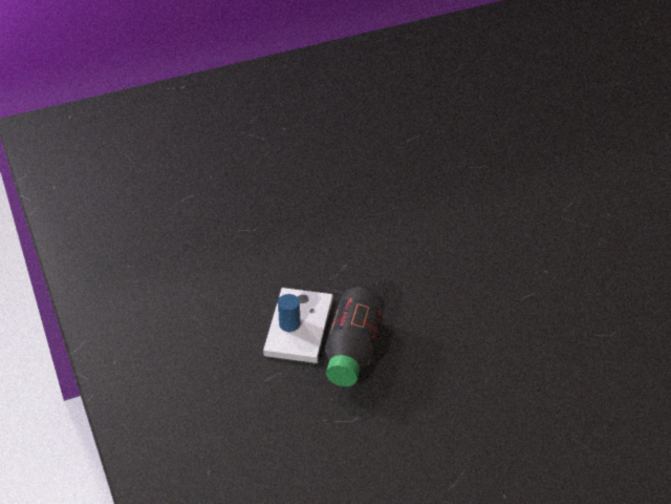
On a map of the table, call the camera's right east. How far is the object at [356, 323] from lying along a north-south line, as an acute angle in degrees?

14°

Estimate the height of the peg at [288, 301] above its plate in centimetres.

3.3 centimeters

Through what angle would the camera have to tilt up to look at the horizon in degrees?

44°

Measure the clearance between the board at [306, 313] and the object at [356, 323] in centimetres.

1.2 centimeters

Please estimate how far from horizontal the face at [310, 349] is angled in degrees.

0°

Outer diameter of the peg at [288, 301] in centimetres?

2.2 centimeters

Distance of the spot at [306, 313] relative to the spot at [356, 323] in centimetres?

7.9 centimeters

